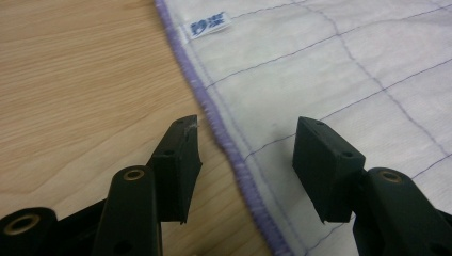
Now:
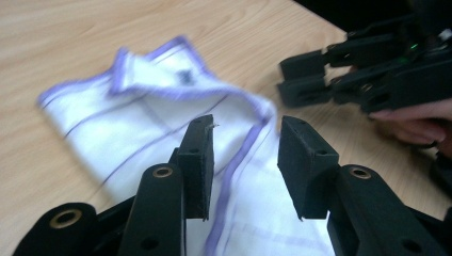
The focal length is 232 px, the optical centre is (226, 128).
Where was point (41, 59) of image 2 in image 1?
out of view
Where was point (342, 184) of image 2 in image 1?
on the gripper
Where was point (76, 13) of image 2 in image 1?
out of view
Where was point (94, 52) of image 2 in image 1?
out of view
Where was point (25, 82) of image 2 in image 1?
out of view
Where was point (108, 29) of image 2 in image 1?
out of view
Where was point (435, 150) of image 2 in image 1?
out of view
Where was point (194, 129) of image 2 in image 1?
on the gripper
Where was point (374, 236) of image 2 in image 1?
on the gripper
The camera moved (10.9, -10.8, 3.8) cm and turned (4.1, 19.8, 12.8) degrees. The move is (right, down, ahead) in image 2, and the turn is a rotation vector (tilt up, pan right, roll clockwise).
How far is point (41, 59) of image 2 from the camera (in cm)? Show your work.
In image 1: out of view, so can't triangulate
Estimated depth ≈ 20.0 cm
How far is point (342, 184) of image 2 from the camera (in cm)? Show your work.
In image 1: it moves with the camera, so can't triangulate
Estimated depth ≈ 6.6 cm
